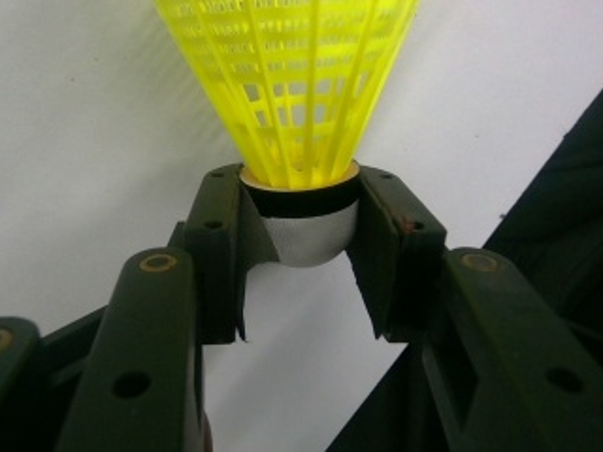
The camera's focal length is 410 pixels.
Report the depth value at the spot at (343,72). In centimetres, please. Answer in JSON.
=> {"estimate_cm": 7.9}
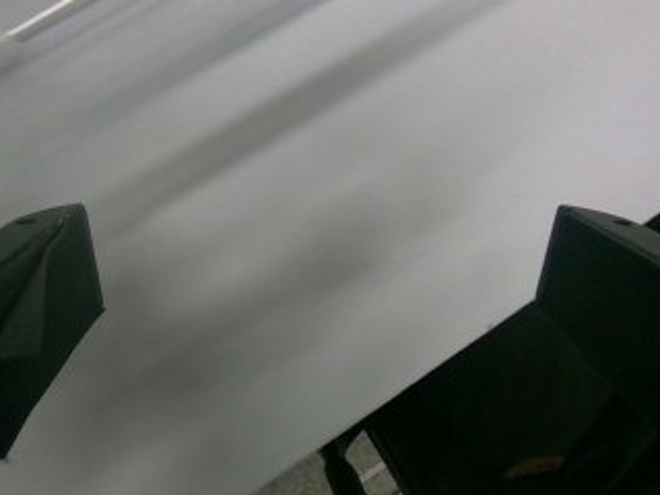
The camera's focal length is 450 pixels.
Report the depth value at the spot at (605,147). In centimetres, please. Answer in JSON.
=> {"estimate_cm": 14.1}
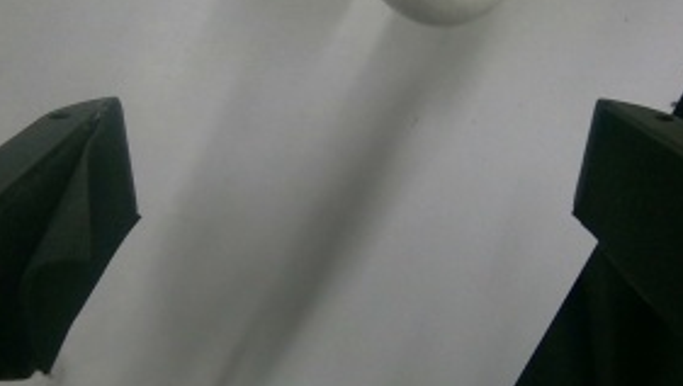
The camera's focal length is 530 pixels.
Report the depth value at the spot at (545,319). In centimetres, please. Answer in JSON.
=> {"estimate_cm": 16.4}
